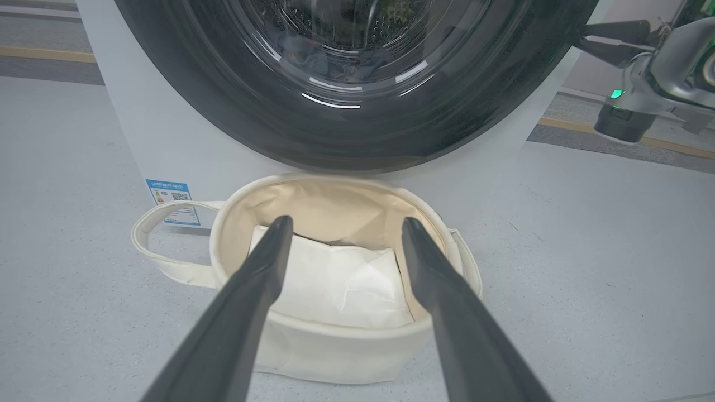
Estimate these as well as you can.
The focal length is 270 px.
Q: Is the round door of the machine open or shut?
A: Shut
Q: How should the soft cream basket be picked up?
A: Lift it by its side handles
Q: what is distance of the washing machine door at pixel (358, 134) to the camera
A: Approx. 363 millimeters.
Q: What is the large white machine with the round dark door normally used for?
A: It is normally used for washing clothes.
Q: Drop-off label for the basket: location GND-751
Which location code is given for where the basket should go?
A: The basket should go to location GND-751.
